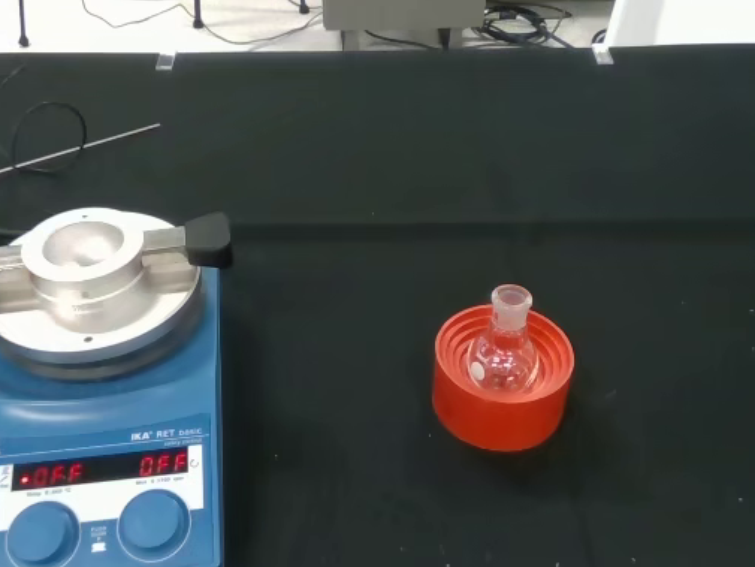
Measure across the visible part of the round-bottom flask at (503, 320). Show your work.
Actual size ≈ 7.1 cm
Opposite edges: (503, 284), (503, 389)
Size in pixels = 389 − 284 = 105 px
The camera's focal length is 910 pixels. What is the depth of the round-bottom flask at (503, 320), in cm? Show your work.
Depth = focal length × actual size / size in pixels = 910 × 7.1 / 105 = 61.5 cm
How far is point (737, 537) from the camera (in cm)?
57.3
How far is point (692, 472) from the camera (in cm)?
61.0
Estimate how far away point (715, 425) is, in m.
0.640
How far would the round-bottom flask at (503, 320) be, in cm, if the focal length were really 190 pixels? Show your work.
Depth = focal length × actual size / size in pixels = 190 × 7.1 / 105 = 12.8 cm
